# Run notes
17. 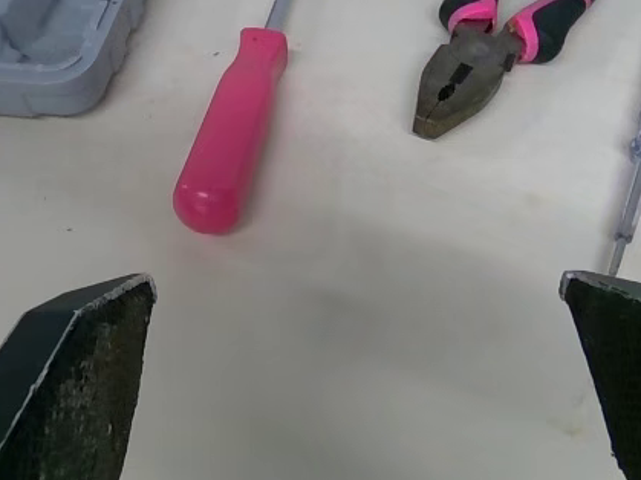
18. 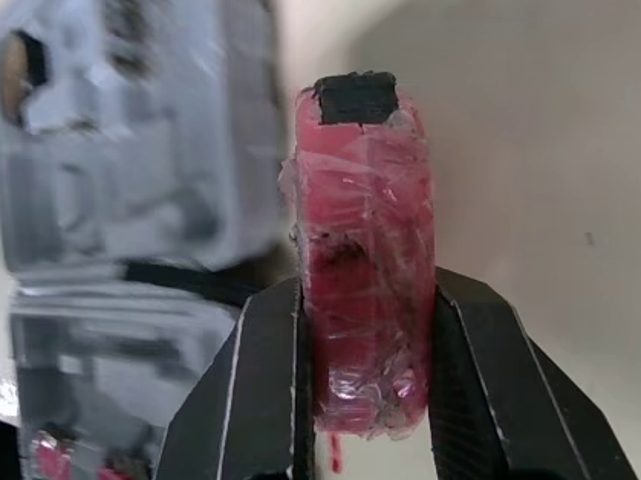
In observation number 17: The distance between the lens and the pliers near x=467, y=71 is 22.2cm.
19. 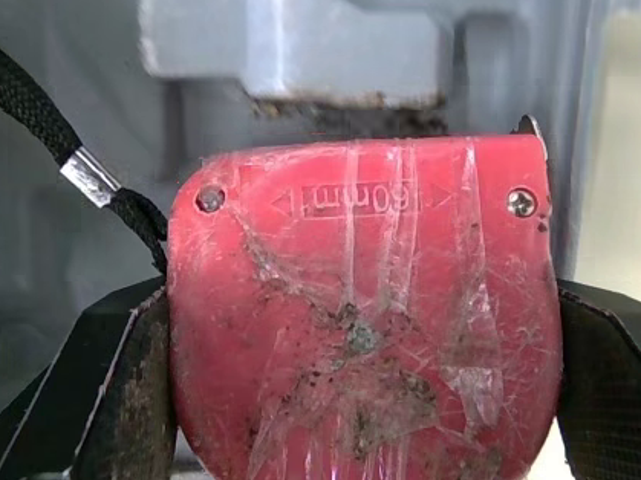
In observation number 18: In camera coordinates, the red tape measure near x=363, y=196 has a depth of 7.8cm.
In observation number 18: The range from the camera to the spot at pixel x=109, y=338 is 22.4cm.
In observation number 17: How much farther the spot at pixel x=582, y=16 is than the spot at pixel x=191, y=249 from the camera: 6.7cm.
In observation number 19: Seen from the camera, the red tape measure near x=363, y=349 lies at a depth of 8.2cm.
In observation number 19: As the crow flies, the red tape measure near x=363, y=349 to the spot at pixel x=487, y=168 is 3.2cm.
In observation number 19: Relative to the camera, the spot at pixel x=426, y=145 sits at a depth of 8.8cm.
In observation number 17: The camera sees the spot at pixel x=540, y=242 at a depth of 19.2cm.
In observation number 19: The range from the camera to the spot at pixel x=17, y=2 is 8.6cm.
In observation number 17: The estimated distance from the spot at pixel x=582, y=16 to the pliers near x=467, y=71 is 7.4cm.
